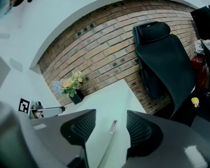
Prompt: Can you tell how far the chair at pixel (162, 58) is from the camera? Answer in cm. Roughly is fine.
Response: 25

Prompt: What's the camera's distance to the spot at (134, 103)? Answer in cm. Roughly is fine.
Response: 22

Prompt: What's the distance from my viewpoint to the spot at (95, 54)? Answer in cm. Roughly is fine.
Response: 48

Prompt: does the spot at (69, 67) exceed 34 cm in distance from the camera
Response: Yep

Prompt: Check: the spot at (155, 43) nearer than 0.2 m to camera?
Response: Nope

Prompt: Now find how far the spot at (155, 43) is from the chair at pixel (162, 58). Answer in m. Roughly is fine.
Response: 0.12

